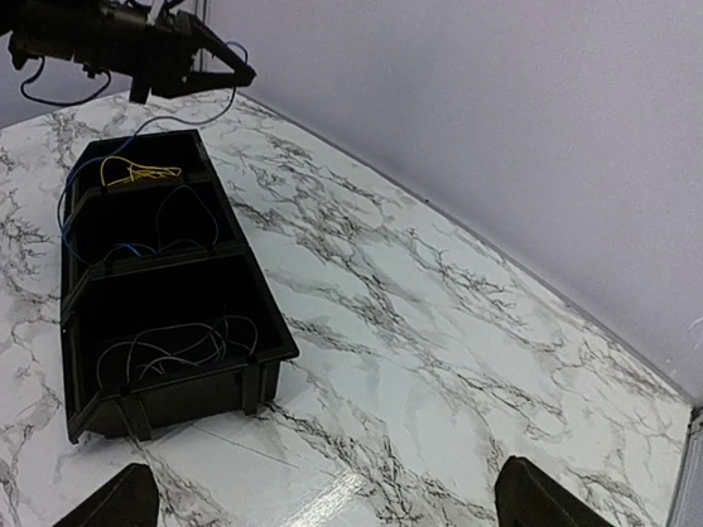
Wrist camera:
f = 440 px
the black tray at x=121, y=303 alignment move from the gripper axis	17.3 cm to the left, then 8.7 cm down
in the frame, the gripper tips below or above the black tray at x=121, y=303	below
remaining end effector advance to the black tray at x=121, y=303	23.6 cm
